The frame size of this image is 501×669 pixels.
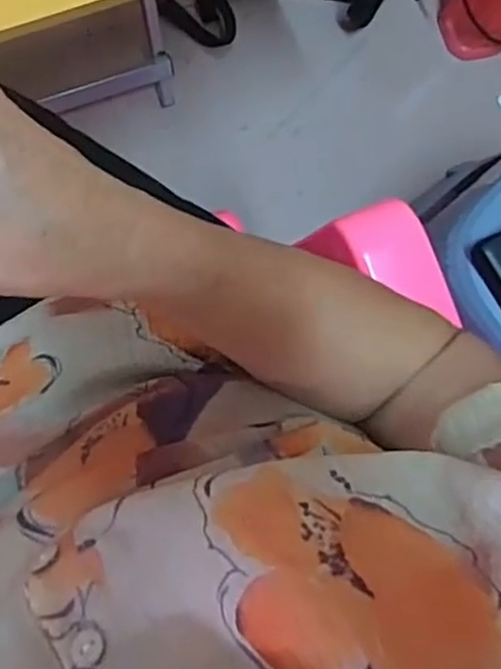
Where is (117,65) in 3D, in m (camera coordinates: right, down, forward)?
(-0.193, -0.392, 0.946)

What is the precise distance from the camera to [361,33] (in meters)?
0.97

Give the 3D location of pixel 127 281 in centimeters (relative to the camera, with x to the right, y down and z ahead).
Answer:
(-4.2, -1.9, 23.7)

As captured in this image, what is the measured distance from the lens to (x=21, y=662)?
0.28m

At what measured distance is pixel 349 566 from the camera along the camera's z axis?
247 mm

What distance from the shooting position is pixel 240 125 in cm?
95.6

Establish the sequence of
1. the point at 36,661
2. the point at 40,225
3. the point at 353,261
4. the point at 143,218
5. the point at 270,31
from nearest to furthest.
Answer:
the point at 40,225, the point at 143,218, the point at 36,661, the point at 353,261, the point at 270,31

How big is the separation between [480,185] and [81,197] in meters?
0.56

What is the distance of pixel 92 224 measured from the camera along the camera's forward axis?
225 millimetres

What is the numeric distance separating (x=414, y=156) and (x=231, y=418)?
2.492 feet

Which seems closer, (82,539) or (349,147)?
(82,539)

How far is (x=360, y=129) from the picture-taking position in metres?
0.97

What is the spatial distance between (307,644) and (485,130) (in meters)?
0.93

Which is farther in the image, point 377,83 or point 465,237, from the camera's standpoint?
point 377,83

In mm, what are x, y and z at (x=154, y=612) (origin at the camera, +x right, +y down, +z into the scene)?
(-36, 98, 274)

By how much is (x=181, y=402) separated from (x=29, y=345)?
0.12 meters

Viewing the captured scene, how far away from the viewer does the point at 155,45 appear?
0.83 meters

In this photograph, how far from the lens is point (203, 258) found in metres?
0.26

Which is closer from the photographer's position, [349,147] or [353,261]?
[353,261]

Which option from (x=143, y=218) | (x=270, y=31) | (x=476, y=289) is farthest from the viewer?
(x=270, y=31)

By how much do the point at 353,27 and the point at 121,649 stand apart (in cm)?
89.1

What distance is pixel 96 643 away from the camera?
0.902ft

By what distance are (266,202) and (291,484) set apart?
73.4 cm
